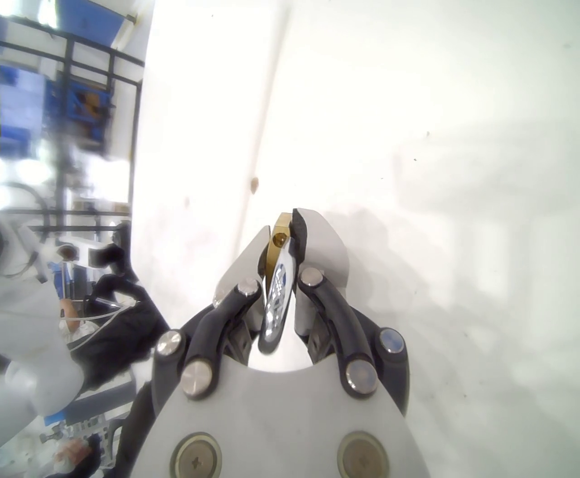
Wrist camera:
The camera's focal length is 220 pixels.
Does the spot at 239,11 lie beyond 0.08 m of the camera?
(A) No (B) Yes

(B)

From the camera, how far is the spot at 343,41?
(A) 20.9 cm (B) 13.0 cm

(B)

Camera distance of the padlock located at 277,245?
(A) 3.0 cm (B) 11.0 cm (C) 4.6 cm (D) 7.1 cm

(B)

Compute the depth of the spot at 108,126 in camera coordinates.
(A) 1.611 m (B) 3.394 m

(B)

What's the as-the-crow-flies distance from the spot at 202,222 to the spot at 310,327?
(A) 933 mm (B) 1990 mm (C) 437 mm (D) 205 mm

(D)

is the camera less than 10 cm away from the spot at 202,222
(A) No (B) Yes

(A)

